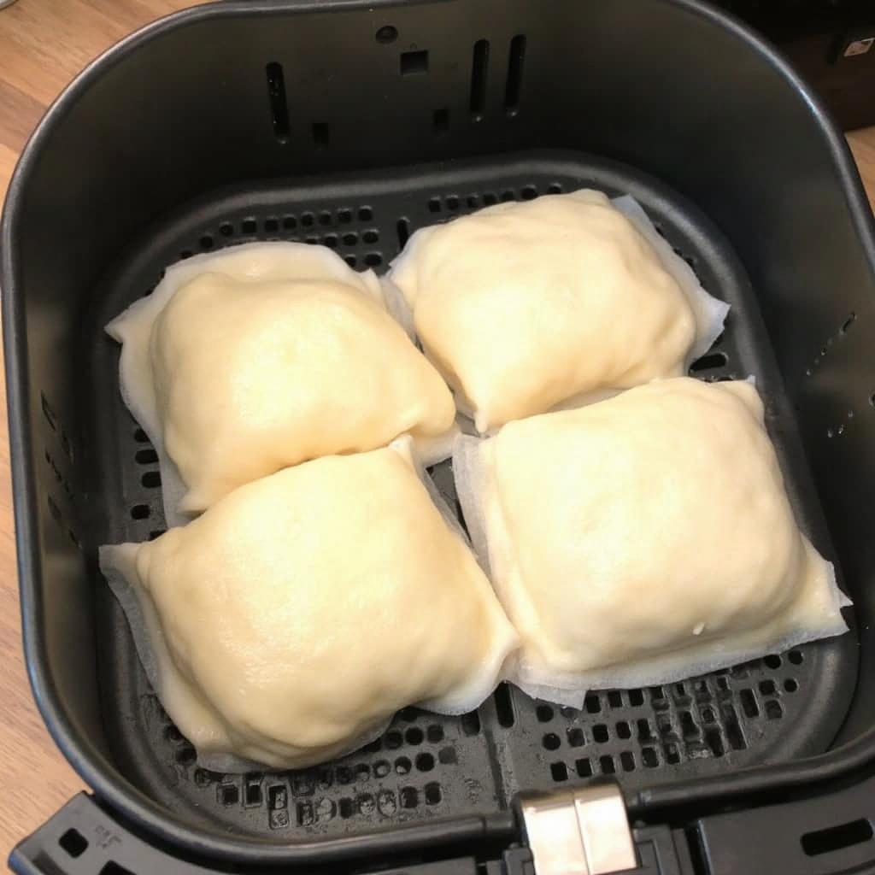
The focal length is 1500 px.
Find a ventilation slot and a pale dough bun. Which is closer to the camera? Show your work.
Ventilation slot: pixel (514, 74), depth ≈ 46.1 cm
Pale dough bun: pixel (311, 613), depth ≈ 39.2 cm
Depths: 39.2 < 46.1
Answer: pale dough bun
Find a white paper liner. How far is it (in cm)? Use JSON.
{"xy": [203, 713], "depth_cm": 40.3}
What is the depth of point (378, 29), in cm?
43.3
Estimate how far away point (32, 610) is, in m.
0.36
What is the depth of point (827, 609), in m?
0.42
